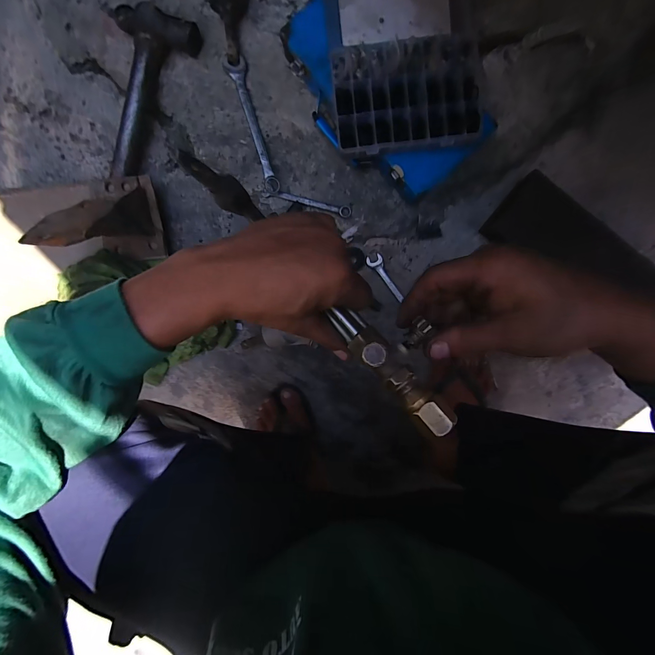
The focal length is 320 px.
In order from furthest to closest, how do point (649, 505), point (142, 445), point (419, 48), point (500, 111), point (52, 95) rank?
point (52, 95)
point (500, 111)
point (419, 48)
point (142, 445)
point (649, 505)

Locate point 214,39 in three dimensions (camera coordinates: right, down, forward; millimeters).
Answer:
(-184, -468, 517)

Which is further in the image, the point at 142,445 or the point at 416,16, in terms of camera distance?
the point at 416,16

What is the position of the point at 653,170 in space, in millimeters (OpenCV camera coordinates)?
(590, -285, 577)

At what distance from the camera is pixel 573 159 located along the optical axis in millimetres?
549

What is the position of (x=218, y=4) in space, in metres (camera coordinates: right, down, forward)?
(-0.159, -0.474, 0.468)

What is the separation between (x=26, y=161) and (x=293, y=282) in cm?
70.1

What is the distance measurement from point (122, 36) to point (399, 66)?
17.53 inches

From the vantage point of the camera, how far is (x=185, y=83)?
0.52 metres

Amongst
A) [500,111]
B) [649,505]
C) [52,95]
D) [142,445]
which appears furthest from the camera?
[52,95]

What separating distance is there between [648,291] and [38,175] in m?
1.08

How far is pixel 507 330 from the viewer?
0.681 ft

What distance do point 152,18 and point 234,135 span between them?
0.600 ft

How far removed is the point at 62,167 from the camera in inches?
22.83

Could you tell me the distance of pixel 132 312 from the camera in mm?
200

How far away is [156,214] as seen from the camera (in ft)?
1.78

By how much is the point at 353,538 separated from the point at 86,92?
797 mm

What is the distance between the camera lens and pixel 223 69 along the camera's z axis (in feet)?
1.66

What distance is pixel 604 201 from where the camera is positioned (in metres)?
0.57

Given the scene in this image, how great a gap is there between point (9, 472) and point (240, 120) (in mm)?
540

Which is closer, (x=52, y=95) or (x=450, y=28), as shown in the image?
(x=450, y=28)

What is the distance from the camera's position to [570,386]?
597 mm

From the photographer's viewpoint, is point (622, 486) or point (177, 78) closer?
point (622, 486)
